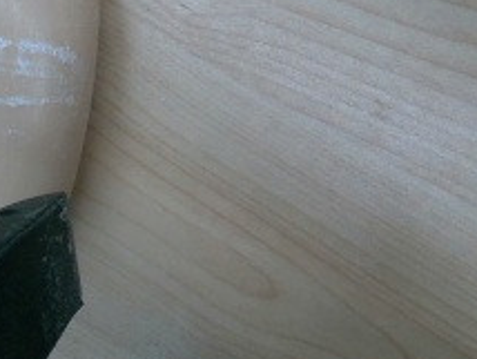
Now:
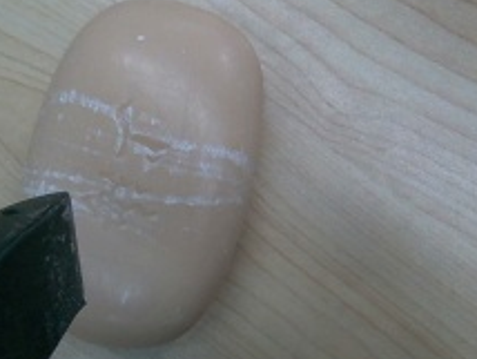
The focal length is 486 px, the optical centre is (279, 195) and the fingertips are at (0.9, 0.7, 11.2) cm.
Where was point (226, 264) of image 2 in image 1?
[69, 172]
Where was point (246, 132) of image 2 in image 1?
[71, 27]
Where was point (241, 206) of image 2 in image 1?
[76, 107]
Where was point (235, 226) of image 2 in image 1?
[70, 128]
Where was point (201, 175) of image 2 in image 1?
[21, 72]
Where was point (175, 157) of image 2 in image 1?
out of view
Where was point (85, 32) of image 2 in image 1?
out of view
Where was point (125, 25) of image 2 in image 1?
out of view
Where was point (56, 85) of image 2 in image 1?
out of view
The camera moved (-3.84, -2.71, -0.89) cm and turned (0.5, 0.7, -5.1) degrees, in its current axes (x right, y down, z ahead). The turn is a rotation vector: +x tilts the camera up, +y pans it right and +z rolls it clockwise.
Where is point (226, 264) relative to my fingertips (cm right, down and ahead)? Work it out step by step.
In image 1: (69, 172)
Lens distortion: small
Without the rotation = (69, 172) rotated by (-0.5, -0.7, 5.1) degrees = (65, 157)
Shift in x = 65 - 226 = -161 px
Pixels from centre = 65 - 279 = -214 px
Depth = (focal length · move right - pixels from centre · move ahead) / shift = (486 · (-3.84) - (-214) · (-0.89)) / (-161) = (-1866.24 - 190.46) / (-161) = -2056.7 / (-161) = 12.8 cm
Right of the camera = (x - centre x) · depth / focal length = (226 - 279) · 12.8 / 486 = -1.4 cm
Down from the camera = (y - centre y) · depth / focal length = (264 - 195) · 12.8 / 486 = 1.8 cm
Offset = (right, down, depth) - fingertips = (-1.4, 1.8, 12.8) - (0.9, 0.7, 11.2) = (-2.3, 1.1, 1.6) cm
Between the fingers? maybe
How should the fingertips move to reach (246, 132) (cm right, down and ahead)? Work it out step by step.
In image 1: (71, 27)
Lens distortion: small
Without the rotation = (71, 27) rotated by (-0.5, -0.7, 5.1) degrees = (80, 13)
Shift in x = 80 - 246 = -166 px
Pixels from centre = 80 - 279 = -199 px
Depth = (focal length · move right - pixels from centre · move ahead) / shift = (486 · (-3.84) - (-199) · (-0.89)) / (-166) = (-1866.24 - 177.11) / (-166) = -2043.35 / (-166) = 12.3 cm
Right of the camera = (x - centre x) · depth / focal length = (246 - 279) · 12.3 / 486 = -0.8 cm
Down from the camera = (y - centre y) · depth / focal length = (132 - 195) · 12.3 / 486 = -1.6 cm
Offset = (right, down, depth) - fingertips = (-0.8, -1.6, 12.3) - (0.9, 0.7, 11.2) = (-1.7, -2.3, 1.1) cm
Between the fingers? no
